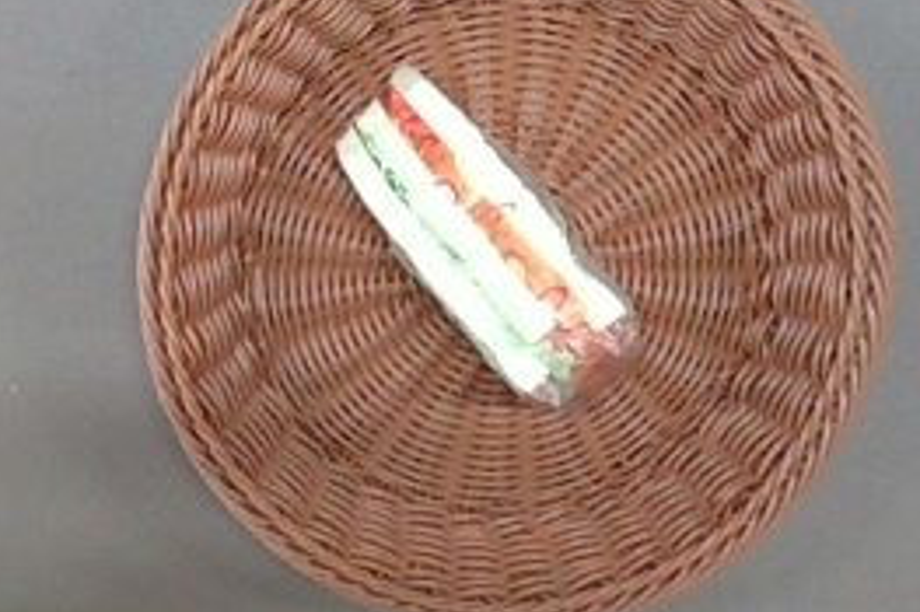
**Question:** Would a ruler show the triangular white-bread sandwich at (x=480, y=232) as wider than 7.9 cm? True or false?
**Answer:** False.

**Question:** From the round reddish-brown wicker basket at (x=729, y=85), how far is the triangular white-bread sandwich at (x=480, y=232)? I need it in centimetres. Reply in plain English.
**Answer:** Straight-line distance, the round reddish-brown wicker basket at (x=729, y=85) to the triangular white-bread sandwich at (x=480, y=232): 13.7 cm.

